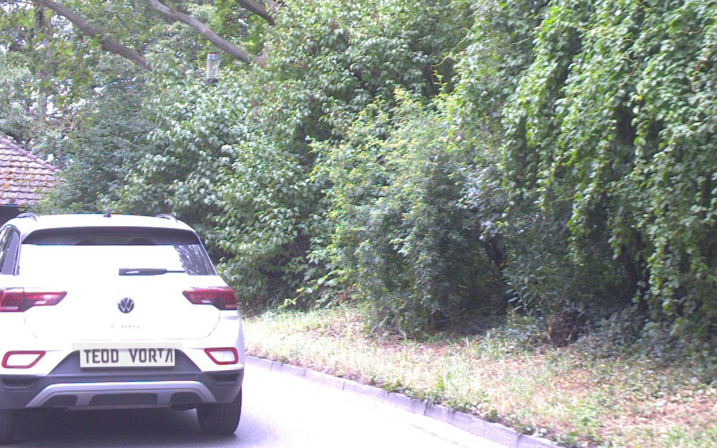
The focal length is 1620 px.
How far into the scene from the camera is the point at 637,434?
9840 millimetres

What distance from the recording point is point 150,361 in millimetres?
10118

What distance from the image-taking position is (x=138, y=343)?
33.2 ft

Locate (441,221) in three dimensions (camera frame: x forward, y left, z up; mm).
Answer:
(15335, -789, 22)

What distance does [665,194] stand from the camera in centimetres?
1110

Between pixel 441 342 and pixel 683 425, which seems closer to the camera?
pixel 683 425

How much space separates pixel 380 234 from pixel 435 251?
2.55ft

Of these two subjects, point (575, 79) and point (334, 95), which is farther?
point (334, 95)

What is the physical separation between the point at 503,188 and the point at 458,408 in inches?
128

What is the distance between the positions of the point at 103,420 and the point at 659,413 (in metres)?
3.58

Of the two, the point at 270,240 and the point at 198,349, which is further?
the point at 270,240

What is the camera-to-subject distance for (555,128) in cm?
1246

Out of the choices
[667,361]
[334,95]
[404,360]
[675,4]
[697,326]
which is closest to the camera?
[675,4]

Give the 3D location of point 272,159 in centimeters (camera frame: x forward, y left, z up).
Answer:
(2042, 108, 80)

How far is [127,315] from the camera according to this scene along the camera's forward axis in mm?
10102

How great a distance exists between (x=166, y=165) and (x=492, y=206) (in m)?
8.35

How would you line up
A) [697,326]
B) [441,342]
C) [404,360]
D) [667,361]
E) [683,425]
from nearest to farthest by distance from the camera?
[683,425] < [667,361] < [697,326] < [404,360] < [441,342]

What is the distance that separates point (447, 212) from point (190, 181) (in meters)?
7.44

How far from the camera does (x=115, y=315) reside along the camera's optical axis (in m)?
10.1

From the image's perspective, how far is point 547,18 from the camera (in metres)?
13.4

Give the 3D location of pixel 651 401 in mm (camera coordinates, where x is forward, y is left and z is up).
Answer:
(11074, -2008, -1207)

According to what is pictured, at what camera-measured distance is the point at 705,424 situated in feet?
32.4

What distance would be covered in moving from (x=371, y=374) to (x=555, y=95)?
334 centimetres
